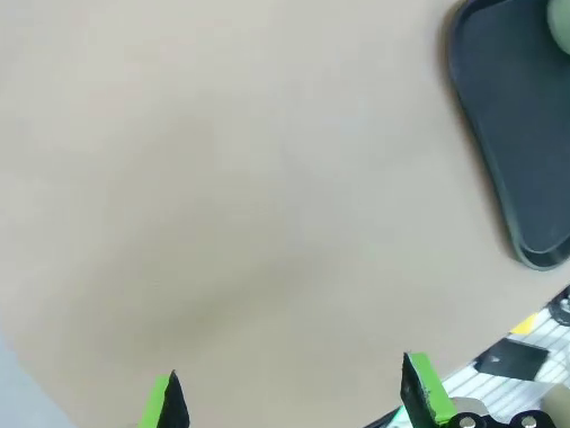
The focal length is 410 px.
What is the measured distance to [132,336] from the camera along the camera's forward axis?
28.4cm

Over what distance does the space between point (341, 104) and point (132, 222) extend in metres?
0.167

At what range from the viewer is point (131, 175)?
0.262 meters

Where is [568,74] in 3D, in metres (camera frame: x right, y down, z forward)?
(0.262, -0.134, 0.302)

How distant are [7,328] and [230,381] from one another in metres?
0.187

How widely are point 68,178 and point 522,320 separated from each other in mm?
418

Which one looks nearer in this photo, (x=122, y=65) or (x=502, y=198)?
(x=122, y=65)

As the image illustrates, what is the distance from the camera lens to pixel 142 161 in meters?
0.262

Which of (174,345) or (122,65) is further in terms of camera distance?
(174,345)

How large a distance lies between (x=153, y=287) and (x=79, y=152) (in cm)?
10.9

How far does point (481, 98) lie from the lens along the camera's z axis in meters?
0.289

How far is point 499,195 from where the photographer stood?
12.10 inches

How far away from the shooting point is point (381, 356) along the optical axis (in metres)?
0.325

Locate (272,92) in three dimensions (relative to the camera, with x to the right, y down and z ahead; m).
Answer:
(-0.009, -0.082, 0.269)

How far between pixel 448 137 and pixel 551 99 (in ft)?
0.390

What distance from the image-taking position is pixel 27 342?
10.56 inches

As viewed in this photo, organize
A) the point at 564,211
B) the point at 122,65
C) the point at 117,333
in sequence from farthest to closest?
the point at 564,211 → the point at 117,333 → the point at 122,65

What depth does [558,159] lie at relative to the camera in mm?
316

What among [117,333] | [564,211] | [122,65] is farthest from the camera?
[564,211]

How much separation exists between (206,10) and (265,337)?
0.240 metres

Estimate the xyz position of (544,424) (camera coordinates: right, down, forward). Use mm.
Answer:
(69, 55, 83)

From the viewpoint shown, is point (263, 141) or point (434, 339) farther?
point (434, 339)

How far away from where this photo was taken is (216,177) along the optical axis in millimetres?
273
